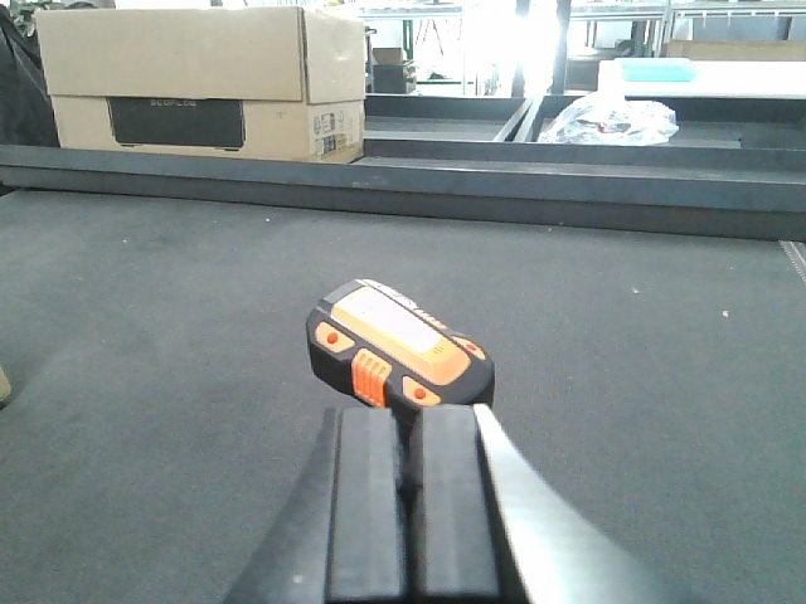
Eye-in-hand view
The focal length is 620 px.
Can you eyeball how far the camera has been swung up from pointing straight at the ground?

60°

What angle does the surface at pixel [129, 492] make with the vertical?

90°

